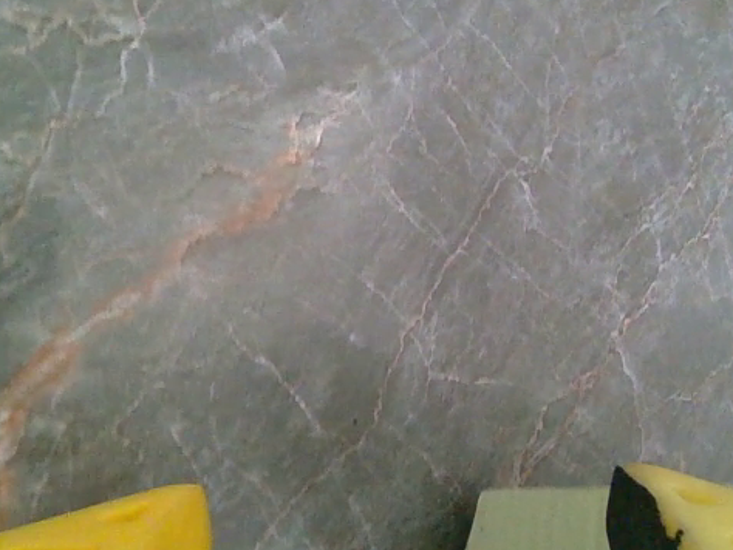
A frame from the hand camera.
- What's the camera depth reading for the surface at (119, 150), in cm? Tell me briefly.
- Close to 10.3 cm.
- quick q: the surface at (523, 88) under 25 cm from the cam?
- yes
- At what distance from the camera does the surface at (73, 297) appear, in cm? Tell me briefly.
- I'd say 10.0 cm.
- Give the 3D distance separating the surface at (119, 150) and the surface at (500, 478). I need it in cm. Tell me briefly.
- About 11.6 cm.
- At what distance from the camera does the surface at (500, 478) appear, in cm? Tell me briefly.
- It's roughly 15.3 cm from the lens.
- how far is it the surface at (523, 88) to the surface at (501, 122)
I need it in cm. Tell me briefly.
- I'd say 1.2 cm.
